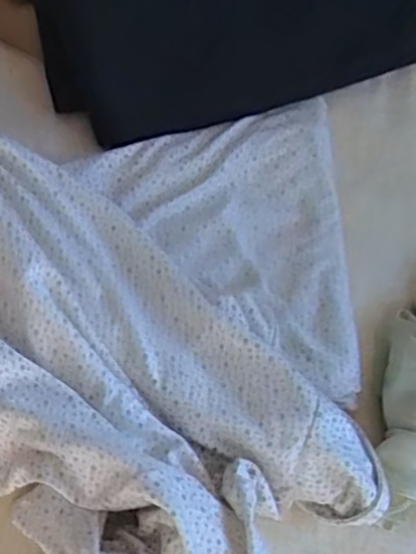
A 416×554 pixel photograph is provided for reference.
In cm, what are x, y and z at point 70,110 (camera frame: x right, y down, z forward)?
(-12.5, -14.7, 59.9)

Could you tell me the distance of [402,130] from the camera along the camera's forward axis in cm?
64.8

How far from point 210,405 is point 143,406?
0.05 m

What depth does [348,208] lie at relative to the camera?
62.2 cm

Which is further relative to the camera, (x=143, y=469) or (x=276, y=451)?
(x=276, y=451)

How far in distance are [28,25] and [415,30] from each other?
34.8 centimetres

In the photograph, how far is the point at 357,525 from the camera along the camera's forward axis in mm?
490

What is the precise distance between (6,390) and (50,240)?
0.12 metres

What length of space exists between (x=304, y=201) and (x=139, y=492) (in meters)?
0.31

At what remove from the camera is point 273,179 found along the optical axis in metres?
0.60

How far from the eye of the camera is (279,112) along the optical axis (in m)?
0.62

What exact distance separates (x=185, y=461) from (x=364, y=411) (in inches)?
6.82

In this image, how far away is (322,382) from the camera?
529mm

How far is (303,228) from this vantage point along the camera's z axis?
1.938 ft

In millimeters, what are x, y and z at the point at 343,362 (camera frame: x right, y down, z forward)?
(108, 71, 537)

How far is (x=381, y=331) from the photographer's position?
56.9 cm

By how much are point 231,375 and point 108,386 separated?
9.3cm

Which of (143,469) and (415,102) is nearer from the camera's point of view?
(143,469)

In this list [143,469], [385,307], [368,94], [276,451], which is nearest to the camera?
[143,469]

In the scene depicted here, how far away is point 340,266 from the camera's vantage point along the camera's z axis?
58.9 centimetres

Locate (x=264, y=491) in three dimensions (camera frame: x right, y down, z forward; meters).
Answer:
(0.043, 0.163, 0.481)

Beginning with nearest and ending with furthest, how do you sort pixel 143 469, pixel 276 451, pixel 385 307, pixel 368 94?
pixel 143 469
pixel 276 451
pixel 385 307
pixel 368 94

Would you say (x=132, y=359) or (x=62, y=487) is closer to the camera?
(x=62, y=487)
